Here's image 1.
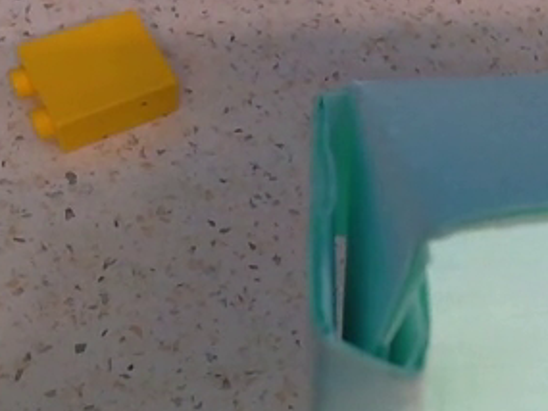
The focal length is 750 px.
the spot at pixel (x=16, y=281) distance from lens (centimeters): 21.1
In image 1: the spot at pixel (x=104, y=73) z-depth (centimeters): 22.8
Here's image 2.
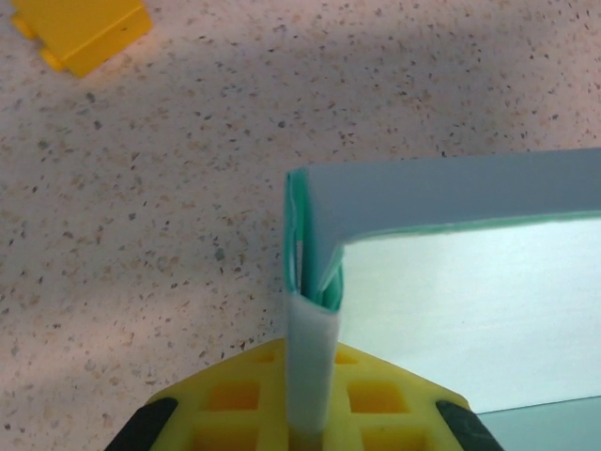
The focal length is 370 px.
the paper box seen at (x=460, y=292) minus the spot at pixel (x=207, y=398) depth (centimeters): 3.6
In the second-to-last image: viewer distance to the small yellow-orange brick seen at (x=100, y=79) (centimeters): 22.7
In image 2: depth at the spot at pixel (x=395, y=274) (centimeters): 9.3
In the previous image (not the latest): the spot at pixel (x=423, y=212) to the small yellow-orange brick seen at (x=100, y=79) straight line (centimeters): 18.0
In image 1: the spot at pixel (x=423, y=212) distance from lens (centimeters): 6.2
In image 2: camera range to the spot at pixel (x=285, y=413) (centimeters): 6.0
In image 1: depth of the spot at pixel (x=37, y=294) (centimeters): 21.0
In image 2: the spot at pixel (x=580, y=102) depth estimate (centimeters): 18.5
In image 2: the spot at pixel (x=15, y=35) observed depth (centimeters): 14.7
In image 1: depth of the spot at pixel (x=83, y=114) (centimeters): 22.1
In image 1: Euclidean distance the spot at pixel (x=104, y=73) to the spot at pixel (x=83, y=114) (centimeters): 1.5
